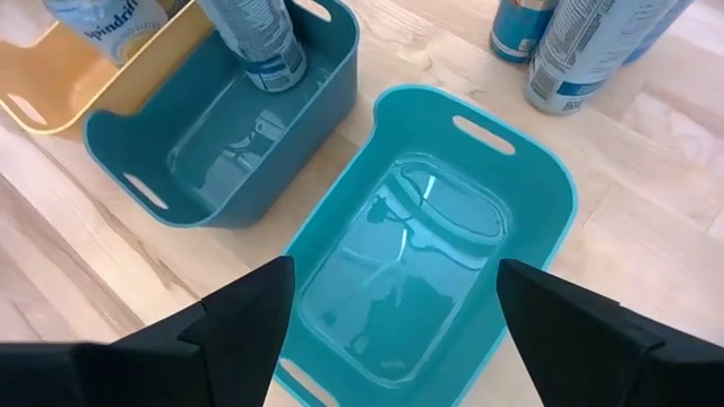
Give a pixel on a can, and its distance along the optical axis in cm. (258, 44), 27.4 centimeters
